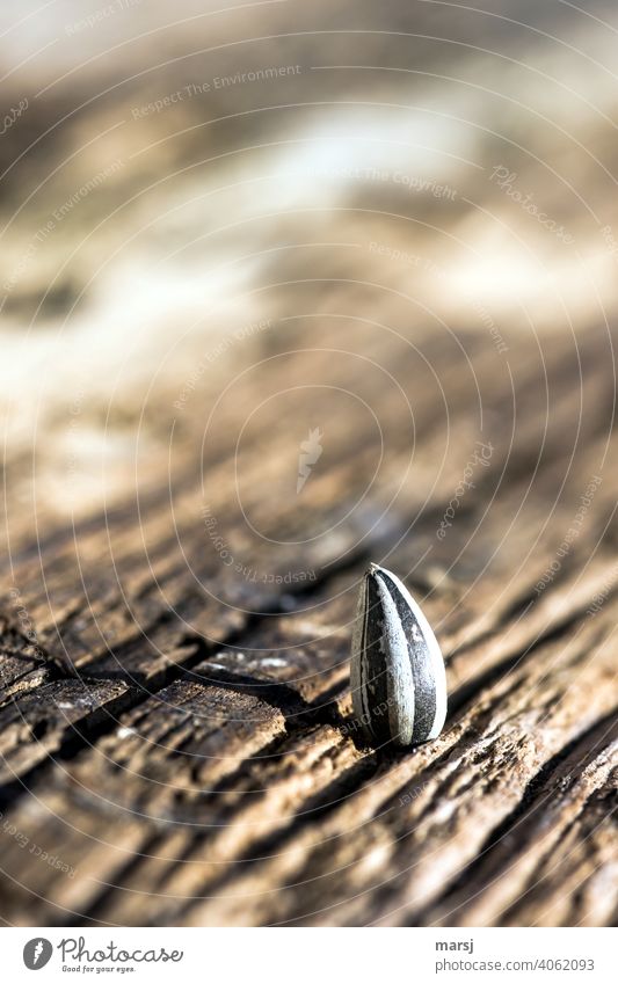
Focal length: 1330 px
Question: please estimate depth for the sunflower seed seen at (397, 665)
Answer: 9.0 centimeters

Question: Longest visible extent of the sunflower seed seen at (397, 665)?
Answer: 1.3 centimeters

Question: Tell me how wide the sunflower seed seen at (397, 665) is.
Answer: 0.6 centimeters

